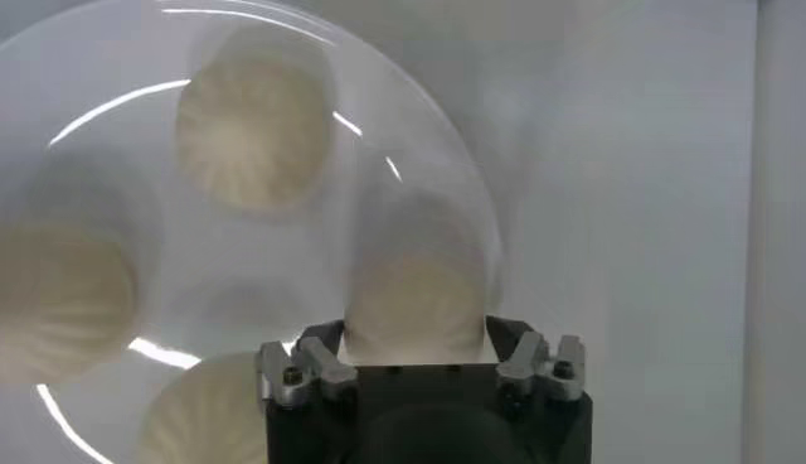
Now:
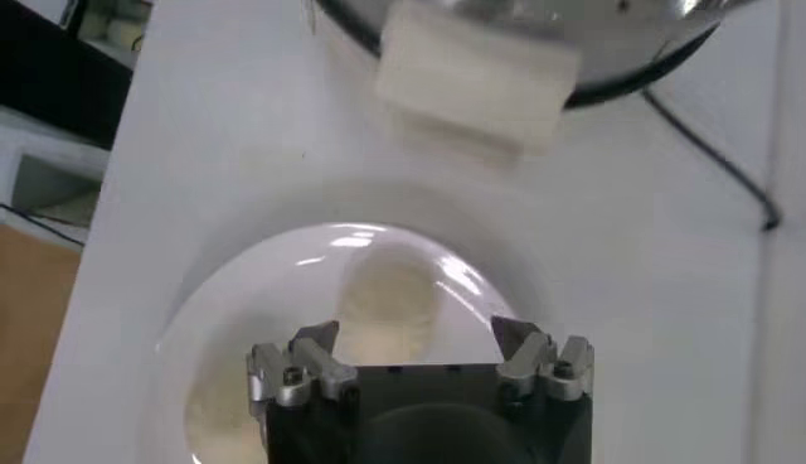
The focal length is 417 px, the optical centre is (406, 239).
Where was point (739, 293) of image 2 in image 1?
[735, 72]
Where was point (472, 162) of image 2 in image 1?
out of view
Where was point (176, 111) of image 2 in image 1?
out of view
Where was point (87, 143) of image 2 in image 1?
out of view
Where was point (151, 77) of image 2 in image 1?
out of view
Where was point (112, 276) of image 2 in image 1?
out of view
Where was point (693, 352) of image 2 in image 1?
[682, 152]
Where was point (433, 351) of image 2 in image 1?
[337, 179]
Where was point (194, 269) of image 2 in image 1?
out of view
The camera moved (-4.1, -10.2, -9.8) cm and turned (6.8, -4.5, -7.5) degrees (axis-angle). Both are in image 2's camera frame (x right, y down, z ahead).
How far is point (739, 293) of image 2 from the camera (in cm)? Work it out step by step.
Same point in image 1: (735, 72)
Lens distortion: small
Corrected for the turn = (735, 72) rotated by (-6.8, 4.5, 7.5) degrees = (796, 165)
Disparity in y = 165 - 293 = -128 px
Pixels from centre = 165 - 239 = -74 px
Depth = (focal length · move down - pixels from centre · move ahead) / disparity = (417 · (-10.2) - (-74) · (-9.8)) / (-128) = (-4253.4 - 725.2) / (-128) = -4978.6 / (-128) = 38.9 cm
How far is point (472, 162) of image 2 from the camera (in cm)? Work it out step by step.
Same point in image 1: out of view, so can't triangulate
Depth by eye ≈ 37.9 cm
